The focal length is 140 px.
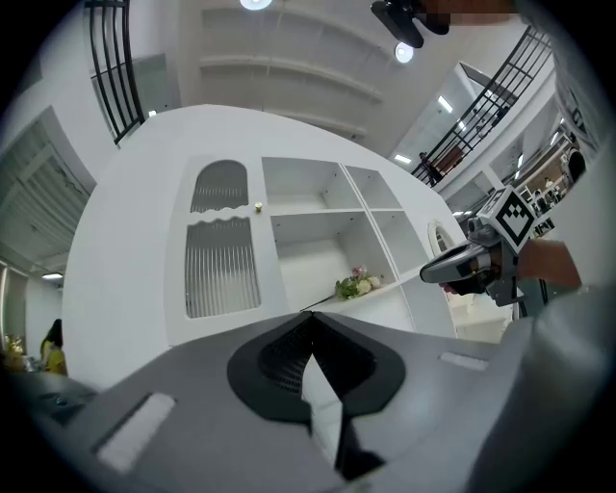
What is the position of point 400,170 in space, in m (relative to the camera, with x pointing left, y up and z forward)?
(-1.141, 0.936, 1.541)

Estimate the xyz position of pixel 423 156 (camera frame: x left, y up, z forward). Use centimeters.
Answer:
(-370.2, 291.5, 361.8)

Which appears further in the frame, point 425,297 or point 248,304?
point 425,297

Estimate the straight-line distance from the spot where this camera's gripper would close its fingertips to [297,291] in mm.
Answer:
493

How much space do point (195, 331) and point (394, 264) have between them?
62.8 centimetres

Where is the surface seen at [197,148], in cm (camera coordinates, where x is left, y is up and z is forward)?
(77.4, 66.4, 74.2)

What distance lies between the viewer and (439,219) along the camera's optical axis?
1.36 metres

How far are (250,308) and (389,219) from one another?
746 millimetres

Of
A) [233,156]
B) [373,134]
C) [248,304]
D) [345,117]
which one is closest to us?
[248,304]

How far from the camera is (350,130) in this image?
359.4cm

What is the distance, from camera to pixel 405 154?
4089 mm

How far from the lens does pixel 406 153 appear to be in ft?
13.30

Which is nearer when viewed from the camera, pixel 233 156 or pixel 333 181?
pixel 233 156

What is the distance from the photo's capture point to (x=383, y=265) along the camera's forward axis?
51.4cm

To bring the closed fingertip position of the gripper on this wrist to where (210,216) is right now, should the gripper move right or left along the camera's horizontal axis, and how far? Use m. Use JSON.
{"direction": "left", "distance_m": 0.289}

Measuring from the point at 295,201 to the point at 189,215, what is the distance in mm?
533

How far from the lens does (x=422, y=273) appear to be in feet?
0.65

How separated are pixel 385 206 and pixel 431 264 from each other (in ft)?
2.19

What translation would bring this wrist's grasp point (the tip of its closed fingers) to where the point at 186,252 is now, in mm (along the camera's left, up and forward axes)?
(330, 33, 200)

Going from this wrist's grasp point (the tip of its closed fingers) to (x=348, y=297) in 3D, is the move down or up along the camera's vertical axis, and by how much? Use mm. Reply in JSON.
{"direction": "down", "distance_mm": 118}

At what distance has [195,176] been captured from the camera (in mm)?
397

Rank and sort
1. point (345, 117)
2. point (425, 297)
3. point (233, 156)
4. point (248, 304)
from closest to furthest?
point (248, 304) < point (233, 156) < point (425, 297) < point (345, 117)

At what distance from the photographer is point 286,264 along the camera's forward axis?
0.61 metres

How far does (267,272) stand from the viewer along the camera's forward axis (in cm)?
34.3

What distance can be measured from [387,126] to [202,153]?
16.632 feet

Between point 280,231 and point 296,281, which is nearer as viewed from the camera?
point 280,231

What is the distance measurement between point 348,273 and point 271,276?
0.45 meters
